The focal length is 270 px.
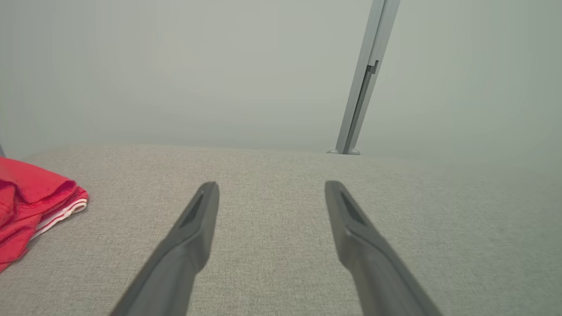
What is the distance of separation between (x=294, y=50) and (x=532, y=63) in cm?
69.4

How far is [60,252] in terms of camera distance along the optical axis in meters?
0.234

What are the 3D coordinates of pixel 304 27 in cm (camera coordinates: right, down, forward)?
(5.7, -31.3, 65.6)

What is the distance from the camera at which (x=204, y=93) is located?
69.6cm

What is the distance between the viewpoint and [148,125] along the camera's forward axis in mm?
712

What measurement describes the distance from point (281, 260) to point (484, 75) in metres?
0.843

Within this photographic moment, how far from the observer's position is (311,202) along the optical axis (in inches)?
13.36

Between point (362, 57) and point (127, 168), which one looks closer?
point (127, 168)

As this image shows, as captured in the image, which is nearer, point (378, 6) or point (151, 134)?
point (378, 6)

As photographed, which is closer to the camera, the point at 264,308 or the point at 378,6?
the point at 264,308

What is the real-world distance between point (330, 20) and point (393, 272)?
696 mm

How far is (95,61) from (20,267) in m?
0.562

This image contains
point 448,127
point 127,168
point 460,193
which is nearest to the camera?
point 127,168

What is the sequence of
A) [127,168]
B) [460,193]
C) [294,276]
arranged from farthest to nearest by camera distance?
[460,193], [127,168], [294,276]

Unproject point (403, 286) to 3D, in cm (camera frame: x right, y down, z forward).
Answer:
(2.9, 3.0, 6.2)

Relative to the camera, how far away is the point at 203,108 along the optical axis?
0.714 m

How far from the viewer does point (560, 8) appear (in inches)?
27.40

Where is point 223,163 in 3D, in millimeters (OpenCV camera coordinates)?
(-90, 9, 417)

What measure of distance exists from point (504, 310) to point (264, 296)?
222mm

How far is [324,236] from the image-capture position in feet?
0.948

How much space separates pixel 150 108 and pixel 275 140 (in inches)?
13.54

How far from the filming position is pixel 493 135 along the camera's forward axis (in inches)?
34.10

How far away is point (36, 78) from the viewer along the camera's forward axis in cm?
62.1
